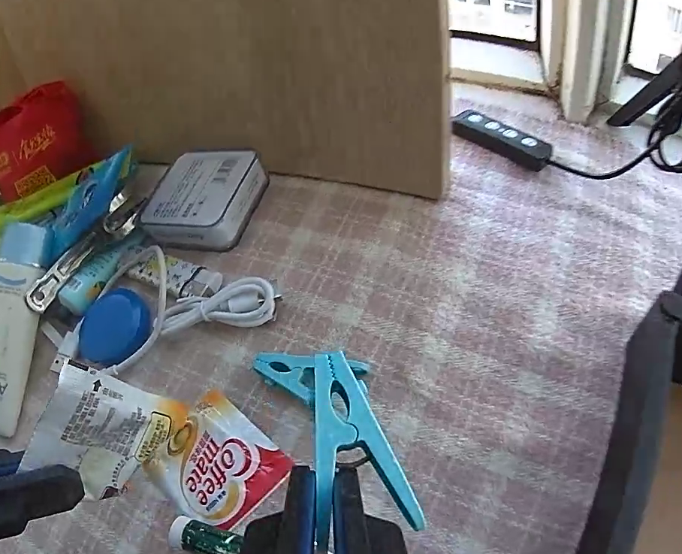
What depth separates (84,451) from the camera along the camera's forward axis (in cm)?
12.5

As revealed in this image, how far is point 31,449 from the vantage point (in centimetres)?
11.2

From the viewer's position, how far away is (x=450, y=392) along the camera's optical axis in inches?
7.89

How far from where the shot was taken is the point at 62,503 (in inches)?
4.54

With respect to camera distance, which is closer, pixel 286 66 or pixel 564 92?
pixel 286 66

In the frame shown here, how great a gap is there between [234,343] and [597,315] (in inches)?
7.40

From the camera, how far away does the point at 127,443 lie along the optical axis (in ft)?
0.447

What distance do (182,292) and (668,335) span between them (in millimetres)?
245

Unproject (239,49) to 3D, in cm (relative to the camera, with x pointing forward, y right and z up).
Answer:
(24.4, -5.7, 13.6)

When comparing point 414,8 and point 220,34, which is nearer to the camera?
point 414,8

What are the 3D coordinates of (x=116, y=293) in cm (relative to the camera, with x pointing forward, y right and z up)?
(26.0, -13.7, -0.6)

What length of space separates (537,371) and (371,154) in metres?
0.149

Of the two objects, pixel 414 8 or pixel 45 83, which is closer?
pixel 414 8

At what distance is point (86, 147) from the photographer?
0.343 m

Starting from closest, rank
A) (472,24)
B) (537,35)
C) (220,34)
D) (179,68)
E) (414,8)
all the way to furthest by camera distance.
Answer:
(414,8) < (220,34) < (179,68) < (537,35) < (472,24)

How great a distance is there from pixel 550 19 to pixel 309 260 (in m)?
0.231

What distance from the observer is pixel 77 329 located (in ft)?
0.845

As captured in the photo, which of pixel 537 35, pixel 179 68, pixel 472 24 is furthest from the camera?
pixel 472 24

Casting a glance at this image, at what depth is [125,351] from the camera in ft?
0.784

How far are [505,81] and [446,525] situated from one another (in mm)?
300

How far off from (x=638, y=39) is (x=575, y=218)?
17.1 centimetres

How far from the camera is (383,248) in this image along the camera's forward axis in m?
0.253

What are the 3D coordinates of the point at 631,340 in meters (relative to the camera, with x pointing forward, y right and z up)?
(0.188, 0.138, -0.024)
